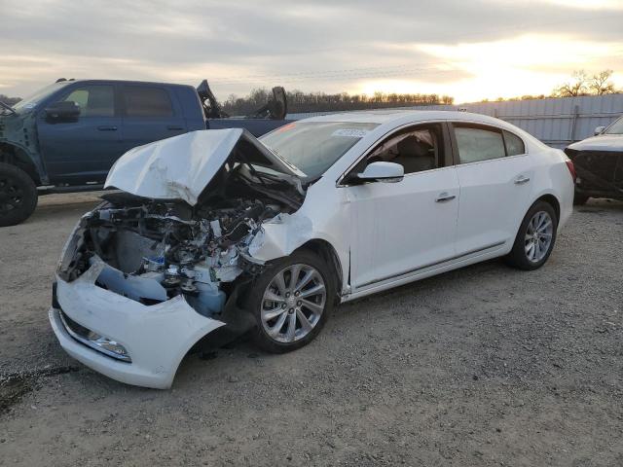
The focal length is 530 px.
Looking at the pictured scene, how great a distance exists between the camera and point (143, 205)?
3.91 metres

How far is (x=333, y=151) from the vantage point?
13.8 ft

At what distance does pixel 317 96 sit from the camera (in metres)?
32.3

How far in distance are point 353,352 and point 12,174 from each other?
6251 millimetres

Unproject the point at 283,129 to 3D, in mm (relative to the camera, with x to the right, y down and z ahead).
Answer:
(-273, -1019, 5191)

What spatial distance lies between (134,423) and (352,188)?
7.07ft

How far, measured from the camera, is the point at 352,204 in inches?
154

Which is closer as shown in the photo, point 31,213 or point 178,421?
point 178,421

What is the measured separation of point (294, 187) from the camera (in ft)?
12.4

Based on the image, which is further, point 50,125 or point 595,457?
point 50,125

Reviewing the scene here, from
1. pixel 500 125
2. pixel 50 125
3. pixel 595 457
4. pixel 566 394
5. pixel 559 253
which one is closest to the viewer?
pixel 595 457

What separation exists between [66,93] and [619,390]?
314 inches

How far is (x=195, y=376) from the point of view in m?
3.38

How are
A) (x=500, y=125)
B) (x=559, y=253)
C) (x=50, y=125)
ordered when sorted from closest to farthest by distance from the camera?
(x=500, y=125)
(x=559, y=253)
(x=50, y=125)

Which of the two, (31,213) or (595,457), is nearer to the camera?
(595,457)

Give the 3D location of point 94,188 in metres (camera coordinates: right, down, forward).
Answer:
(-3.42, -0.71, 8.34)

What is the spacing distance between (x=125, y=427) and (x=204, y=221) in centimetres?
135

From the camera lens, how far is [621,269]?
5547 millimetres

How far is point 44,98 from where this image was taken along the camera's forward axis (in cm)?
791

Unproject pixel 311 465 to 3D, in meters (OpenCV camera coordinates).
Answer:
(0.00, 1.12, 2.55)

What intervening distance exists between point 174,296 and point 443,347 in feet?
6.30

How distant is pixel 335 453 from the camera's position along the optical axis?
2.64 metres

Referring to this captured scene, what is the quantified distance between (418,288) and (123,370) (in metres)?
2.90
